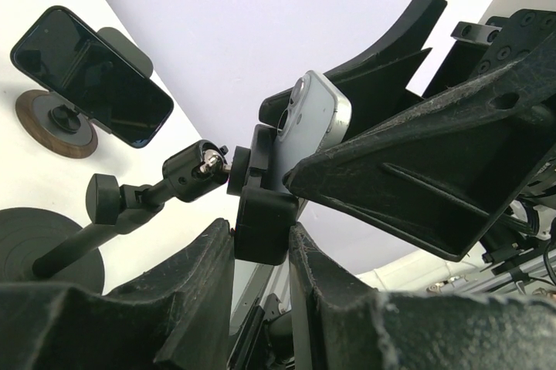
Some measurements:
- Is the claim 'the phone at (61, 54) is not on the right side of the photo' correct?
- Yes.
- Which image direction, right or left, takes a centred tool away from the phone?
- Right.
